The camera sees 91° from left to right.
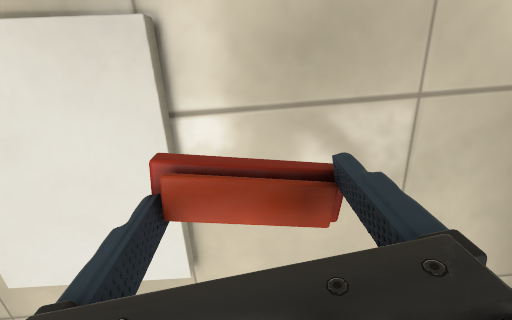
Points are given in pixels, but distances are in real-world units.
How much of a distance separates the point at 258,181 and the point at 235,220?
0.093 feet

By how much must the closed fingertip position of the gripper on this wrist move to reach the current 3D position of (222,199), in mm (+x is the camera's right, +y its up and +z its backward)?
(-14, -5, 10)

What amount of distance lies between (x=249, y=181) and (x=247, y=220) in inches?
1.00

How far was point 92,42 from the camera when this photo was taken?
32.5cm

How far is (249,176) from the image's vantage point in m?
0.149

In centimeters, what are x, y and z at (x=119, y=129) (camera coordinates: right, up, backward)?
(-20.2, 4.5, -37.0)

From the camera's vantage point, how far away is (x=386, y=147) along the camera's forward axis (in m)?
0.435

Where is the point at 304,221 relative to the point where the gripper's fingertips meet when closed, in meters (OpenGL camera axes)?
(0.034, -0.020, 0.002)

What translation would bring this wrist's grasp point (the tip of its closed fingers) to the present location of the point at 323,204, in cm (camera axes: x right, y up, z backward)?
(4.4, -0.9, 0.6)

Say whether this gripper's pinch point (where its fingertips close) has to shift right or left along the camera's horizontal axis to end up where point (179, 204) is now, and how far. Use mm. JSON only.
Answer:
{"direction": "left", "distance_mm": 38}

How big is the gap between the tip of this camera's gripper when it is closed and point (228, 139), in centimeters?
27.5

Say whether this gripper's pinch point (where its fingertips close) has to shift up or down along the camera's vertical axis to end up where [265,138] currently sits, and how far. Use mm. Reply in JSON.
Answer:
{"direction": "up", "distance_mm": 53}

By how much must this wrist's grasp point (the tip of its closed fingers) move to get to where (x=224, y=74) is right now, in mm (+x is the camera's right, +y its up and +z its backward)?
(-43, 147, -227)

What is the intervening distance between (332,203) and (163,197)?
96 mm

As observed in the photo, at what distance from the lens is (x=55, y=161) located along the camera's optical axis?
0.385 m

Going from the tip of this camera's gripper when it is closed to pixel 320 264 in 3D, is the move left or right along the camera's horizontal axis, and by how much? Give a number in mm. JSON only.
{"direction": "right", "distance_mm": 21}

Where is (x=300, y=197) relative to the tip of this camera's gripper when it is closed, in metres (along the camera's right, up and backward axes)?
(0.030, -0.004, 0.009)

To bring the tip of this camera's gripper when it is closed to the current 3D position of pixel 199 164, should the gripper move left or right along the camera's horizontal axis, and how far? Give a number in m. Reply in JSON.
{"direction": "left", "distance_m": 0.028}

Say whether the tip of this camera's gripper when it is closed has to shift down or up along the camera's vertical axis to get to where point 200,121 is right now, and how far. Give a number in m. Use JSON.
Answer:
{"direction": "up", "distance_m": 0.080}

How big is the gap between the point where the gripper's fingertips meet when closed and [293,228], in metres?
0.370
